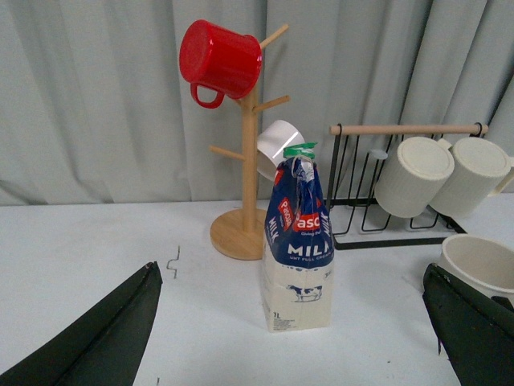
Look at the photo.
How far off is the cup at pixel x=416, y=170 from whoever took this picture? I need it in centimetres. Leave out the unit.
41
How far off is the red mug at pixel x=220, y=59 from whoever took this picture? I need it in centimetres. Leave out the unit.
33
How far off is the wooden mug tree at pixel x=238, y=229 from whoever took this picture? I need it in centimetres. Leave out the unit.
52
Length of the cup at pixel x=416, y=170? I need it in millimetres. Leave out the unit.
119
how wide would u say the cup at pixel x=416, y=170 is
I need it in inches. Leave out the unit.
3
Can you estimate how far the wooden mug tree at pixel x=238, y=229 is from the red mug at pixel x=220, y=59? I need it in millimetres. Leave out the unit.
272
